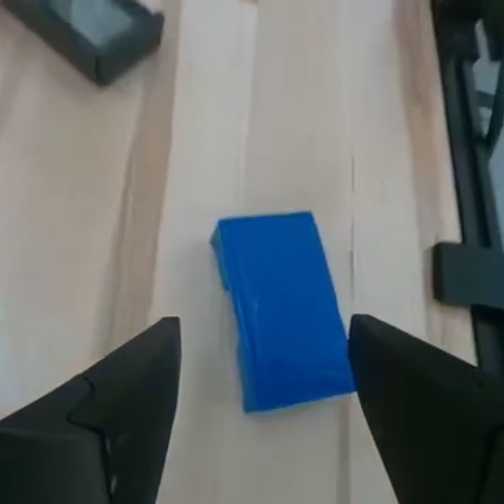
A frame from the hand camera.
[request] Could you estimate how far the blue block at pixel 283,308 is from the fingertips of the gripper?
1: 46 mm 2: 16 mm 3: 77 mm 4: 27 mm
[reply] 1
